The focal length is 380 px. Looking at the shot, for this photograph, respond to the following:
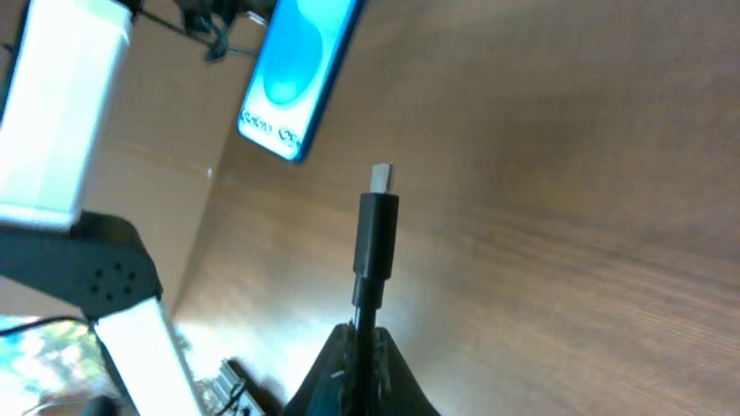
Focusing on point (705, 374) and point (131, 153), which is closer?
point (705, 374)

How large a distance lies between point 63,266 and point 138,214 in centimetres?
61.8

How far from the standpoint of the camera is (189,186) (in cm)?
89.9

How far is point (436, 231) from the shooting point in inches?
17.33

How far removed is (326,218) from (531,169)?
32.0 cm

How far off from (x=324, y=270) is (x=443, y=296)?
0.21 m

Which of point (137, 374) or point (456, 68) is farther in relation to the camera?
point (456, 68)

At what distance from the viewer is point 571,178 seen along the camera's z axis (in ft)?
1.14

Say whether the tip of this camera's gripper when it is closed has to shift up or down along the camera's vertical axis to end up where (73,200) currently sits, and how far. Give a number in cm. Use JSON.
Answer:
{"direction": "up", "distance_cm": 4.0}

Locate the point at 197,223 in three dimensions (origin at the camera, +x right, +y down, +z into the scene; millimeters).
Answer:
(-423, 43, 932)

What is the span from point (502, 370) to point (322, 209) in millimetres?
360

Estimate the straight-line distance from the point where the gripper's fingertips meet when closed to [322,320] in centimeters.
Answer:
47.0

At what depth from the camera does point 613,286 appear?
30.3 cm

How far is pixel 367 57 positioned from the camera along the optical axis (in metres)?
0.63

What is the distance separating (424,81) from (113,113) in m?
0.66

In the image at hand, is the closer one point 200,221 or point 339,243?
point 339,243

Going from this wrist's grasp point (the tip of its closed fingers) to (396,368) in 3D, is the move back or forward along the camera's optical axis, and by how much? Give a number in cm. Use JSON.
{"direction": "back", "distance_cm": 2.5}

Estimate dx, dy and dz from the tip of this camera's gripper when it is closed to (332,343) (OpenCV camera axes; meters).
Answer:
(-0.007, -0.005, -0.014)

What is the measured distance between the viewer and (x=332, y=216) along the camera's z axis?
1.919 feet

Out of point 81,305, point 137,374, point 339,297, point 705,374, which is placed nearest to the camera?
point 705,374

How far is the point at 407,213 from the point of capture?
0.48m

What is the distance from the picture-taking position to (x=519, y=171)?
1.262 ft

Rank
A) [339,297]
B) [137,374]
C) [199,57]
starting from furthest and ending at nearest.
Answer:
1. [199,57]
2. [339,297]
3. [137,374]

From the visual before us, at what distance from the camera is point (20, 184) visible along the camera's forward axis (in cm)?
26.6

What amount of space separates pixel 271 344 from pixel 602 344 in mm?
484

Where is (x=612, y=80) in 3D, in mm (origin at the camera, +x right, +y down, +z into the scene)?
(227, -117, 343)

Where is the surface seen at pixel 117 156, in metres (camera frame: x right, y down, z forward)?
(-0.528, -0.106, 0.788)
